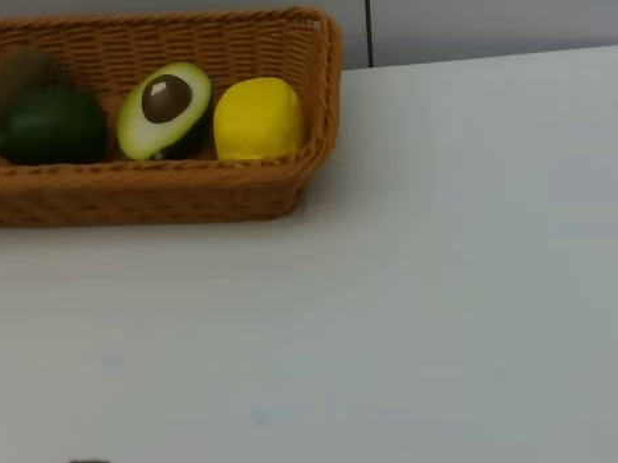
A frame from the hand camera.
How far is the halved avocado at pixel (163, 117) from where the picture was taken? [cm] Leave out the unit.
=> 53.6
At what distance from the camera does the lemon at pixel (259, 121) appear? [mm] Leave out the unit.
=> 506
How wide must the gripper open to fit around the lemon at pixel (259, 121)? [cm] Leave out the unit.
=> 5.7
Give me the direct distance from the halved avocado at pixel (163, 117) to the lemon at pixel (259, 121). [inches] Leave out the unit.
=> 2.9
